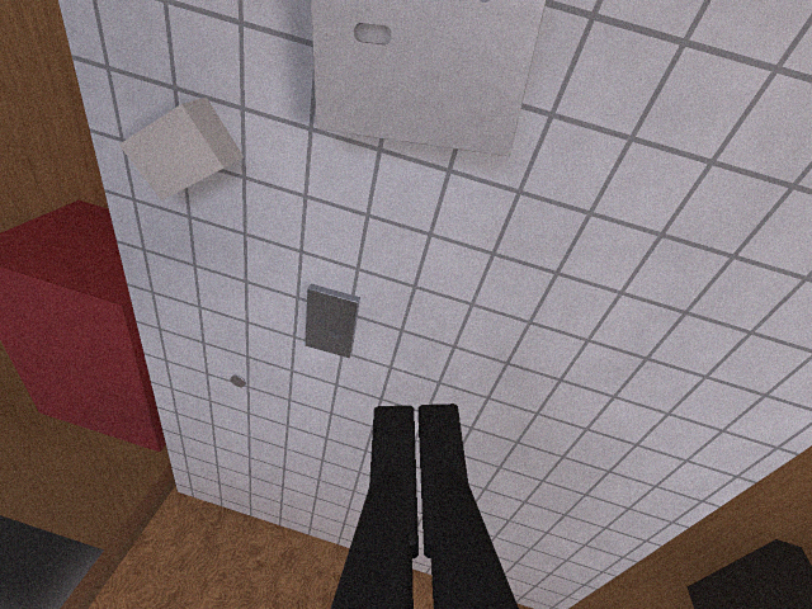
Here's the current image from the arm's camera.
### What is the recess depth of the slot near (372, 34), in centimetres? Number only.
0.7

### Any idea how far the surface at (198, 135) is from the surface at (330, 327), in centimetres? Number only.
19.9

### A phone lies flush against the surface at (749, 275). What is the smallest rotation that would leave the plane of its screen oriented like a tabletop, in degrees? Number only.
0

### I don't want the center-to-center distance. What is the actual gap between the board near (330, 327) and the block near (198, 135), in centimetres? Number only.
12.3

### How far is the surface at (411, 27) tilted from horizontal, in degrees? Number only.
0

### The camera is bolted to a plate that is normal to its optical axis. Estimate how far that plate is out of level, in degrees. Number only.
37

